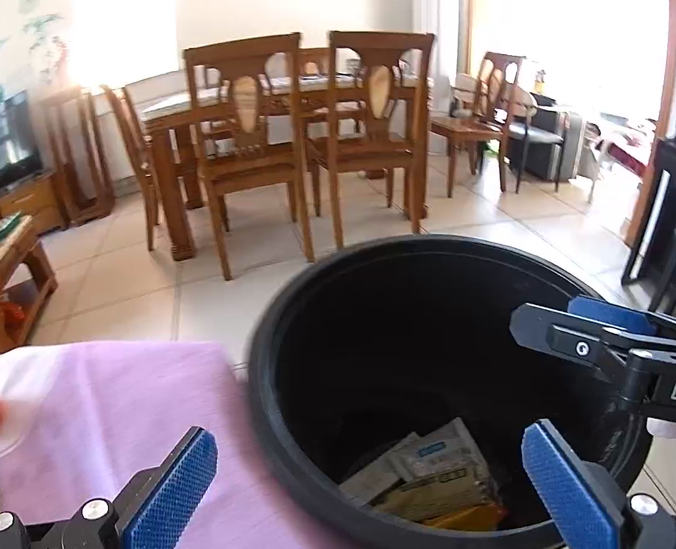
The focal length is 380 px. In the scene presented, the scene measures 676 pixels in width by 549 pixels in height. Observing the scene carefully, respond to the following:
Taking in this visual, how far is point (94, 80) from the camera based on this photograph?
2.475 meters

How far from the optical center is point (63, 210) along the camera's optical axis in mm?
2460

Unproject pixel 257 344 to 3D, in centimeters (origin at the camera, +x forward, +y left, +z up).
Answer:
(24.0, 5.3, -4.4)

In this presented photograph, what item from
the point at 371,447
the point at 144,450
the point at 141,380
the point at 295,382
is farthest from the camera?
the point at 371,447

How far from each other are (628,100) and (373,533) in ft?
14.400

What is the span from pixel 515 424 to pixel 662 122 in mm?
2060

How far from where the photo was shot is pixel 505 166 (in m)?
2.431

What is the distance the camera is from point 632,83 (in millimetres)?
2625

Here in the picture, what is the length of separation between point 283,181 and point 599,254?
171.0 cm

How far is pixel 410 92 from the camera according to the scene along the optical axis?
1.509 metres

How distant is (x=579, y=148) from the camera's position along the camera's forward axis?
8.253 feet

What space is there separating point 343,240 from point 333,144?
52.9 cm

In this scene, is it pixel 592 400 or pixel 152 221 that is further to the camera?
pixel 152 221

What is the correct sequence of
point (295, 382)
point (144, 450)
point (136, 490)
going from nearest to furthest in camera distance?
point (136, 490) → point (144, 450) → point (295, 382)

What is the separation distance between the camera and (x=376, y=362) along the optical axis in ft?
1.252

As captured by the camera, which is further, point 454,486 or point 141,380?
point 454,486

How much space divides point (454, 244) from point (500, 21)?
3.614 m

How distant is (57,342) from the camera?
4.527ft

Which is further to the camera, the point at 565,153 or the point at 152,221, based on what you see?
the point at 565,153

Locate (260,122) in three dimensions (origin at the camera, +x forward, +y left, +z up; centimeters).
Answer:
(139.6, 30.8, 59.6)

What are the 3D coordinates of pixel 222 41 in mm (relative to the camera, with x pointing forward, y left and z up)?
(2657, 986, 1963)

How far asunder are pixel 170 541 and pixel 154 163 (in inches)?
71.91

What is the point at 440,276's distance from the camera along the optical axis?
0.344m
